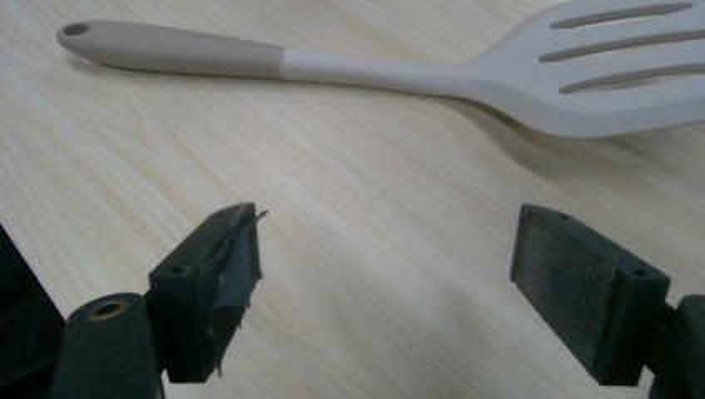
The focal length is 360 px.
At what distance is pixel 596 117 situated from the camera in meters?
0.134

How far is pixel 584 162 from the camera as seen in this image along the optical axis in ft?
0.510

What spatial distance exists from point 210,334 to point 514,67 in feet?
0.512

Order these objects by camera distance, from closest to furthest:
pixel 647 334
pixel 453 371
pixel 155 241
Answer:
pixel 647 334 < pixel 453 371 < pixel 155 241

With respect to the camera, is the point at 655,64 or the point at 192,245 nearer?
the point at 192,245

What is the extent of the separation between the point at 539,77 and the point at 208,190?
147 millimetres

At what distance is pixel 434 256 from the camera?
137 millimetres

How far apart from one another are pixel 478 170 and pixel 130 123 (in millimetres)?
161

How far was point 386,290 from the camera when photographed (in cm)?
13.2

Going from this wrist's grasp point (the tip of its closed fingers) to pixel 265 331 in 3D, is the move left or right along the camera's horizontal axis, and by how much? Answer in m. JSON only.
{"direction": "left", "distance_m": 0.039}

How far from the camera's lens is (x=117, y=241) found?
0.143 meters

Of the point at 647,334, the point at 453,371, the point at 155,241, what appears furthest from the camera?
the point at 155,241

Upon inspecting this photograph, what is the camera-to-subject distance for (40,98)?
0.179 m

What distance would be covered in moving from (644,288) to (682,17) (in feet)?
0.463

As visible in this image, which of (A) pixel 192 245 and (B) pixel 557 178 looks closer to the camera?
(A) pixel 192 245

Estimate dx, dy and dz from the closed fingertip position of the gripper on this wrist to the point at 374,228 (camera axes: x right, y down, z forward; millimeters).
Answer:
(0, 5, 31)

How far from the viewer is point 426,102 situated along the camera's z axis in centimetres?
17.3

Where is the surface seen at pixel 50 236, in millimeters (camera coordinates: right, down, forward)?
(-121, 15, 144)

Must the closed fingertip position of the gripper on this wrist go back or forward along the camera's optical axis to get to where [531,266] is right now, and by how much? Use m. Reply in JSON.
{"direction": "back", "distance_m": 0.022}

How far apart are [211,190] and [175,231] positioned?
2.2cm

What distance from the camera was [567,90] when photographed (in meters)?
0.147

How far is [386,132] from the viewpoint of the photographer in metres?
0.165

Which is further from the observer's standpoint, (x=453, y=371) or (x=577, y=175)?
(x=577, y=175)

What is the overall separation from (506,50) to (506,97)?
2.5cm

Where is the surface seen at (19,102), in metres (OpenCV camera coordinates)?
(-0.165, -0.048, 0.178)

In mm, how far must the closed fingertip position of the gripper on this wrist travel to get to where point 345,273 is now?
33

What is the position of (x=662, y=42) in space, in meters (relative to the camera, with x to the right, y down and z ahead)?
(0.124, -0.063, 0.144)
